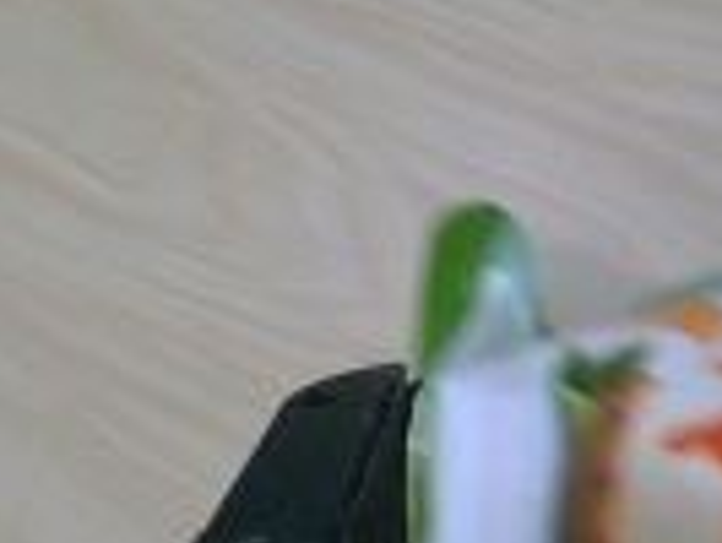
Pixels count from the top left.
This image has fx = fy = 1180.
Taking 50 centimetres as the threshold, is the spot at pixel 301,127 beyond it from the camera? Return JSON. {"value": false}
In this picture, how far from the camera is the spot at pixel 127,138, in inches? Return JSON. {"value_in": 10.6}
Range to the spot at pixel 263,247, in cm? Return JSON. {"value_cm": 23.7}
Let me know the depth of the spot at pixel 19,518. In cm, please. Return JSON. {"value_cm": 22.5}
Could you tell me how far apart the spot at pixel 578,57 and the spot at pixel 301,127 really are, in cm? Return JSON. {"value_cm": 5.9}
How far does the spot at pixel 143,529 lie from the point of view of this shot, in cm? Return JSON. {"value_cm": 21.2}
